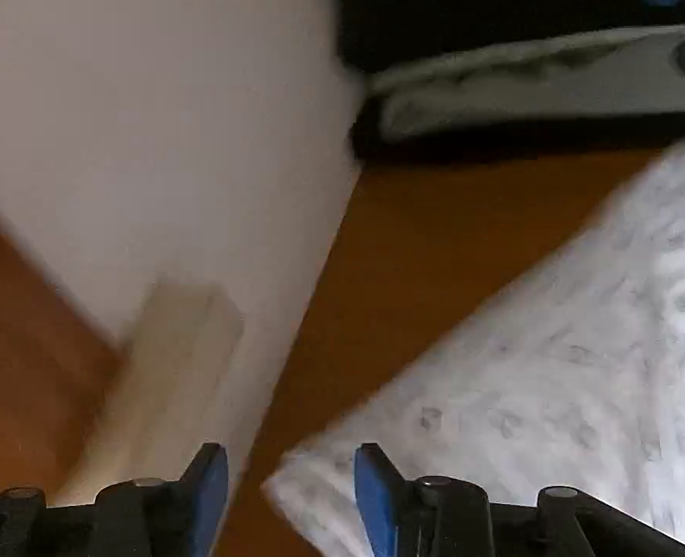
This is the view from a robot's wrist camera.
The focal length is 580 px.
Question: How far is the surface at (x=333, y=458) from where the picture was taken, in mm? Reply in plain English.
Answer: Looking through the camera, the surface at (x=333, y=458) is about 277 millimeters away.

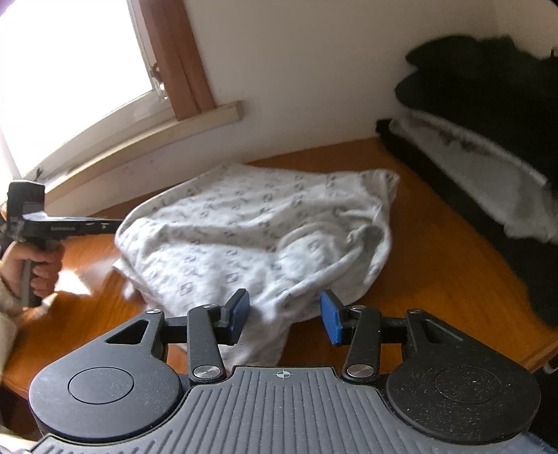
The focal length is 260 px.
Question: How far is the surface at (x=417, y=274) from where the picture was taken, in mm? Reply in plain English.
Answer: Looking through the camera, the surface at (x=417, y=274) is about 195 millimeters away.

